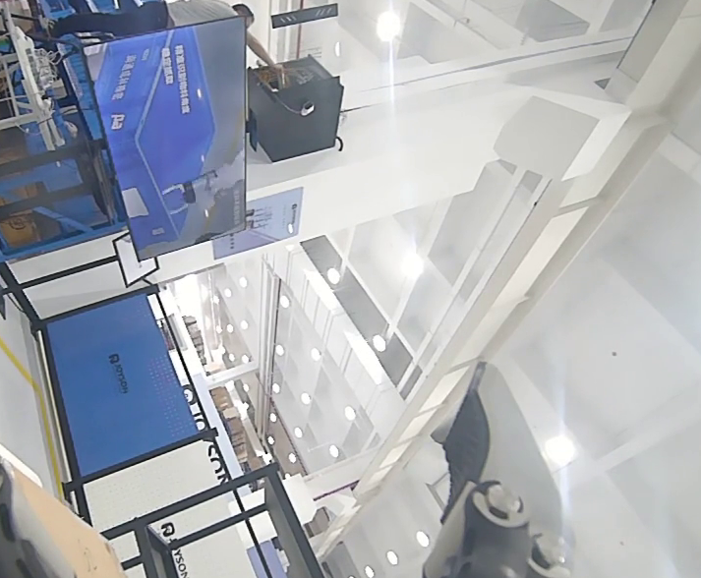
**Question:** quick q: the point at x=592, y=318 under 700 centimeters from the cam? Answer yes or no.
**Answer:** yes

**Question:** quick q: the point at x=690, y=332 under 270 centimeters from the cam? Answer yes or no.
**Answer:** no

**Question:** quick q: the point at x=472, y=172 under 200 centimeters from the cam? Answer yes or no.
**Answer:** no

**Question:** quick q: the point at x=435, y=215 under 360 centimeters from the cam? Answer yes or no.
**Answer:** no

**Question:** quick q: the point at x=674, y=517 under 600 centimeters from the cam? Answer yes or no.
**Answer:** yes

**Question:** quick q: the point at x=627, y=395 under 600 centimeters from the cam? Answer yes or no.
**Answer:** yes

